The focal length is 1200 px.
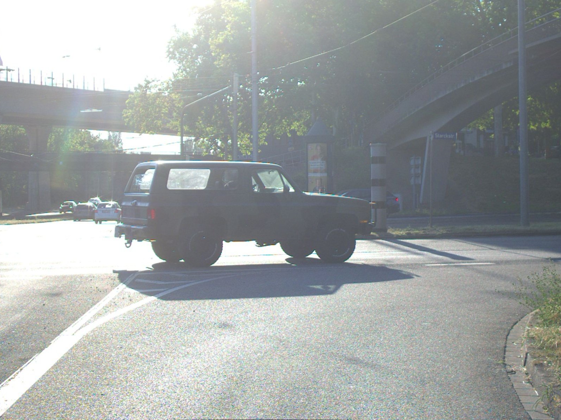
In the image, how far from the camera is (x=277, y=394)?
345 inches

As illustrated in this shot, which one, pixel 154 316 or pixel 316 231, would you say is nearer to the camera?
pixel 154 316

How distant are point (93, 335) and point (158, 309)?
2.71 m

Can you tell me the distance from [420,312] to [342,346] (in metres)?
3.26

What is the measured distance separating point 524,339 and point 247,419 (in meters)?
5.12

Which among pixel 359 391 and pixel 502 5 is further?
pixel 502 5

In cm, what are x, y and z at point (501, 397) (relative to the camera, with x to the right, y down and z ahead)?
(163, 137, 891)

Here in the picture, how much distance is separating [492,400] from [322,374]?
1.60 metres

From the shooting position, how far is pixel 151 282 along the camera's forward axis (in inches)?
732

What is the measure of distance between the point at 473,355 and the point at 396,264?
11.8m

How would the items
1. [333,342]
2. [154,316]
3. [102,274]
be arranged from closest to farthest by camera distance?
[333,342] < [154,316] < [102,274]

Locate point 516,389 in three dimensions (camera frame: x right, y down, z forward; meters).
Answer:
(1.77, 1.34, 9.04)

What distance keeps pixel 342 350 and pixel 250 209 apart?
11.0 meters

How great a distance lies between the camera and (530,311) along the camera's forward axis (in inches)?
584

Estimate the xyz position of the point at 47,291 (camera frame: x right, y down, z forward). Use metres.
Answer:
(-3.36, 1.17, 17.27)

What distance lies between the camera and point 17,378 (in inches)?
370

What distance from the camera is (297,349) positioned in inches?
442

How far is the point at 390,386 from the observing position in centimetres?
921

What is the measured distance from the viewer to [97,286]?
17929 millimetres

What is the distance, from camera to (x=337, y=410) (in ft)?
27.0

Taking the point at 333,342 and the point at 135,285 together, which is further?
the point at 135,285

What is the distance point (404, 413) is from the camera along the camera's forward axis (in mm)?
8169

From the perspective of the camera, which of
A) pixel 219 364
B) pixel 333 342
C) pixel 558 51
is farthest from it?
pixel 558 51
